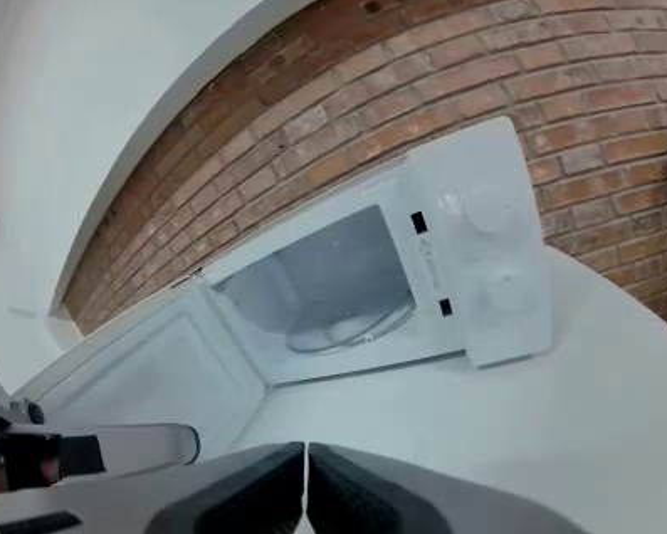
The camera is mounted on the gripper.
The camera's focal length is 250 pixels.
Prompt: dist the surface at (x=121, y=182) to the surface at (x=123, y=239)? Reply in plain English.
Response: A straight line from the surface at (x=121, y=182) to the surface at (x=123, y=239) would be 28 centimetres long.

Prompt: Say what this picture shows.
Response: A white microwave with its door open sits on a white surface in front of a brick wall.

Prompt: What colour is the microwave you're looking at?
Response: White

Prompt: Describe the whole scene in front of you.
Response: A microwave stands on a white surface with its door swung open, showing a round turntable inside. Behind it is a reddish-brown brick wall, and dark gripper fingertips are visible at the bottom of the view. Part of another device with a light-coloured body can be seen at the lower left.

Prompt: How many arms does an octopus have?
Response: Eight

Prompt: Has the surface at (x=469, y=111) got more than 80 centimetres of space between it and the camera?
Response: no

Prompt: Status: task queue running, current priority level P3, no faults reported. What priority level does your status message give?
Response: P3

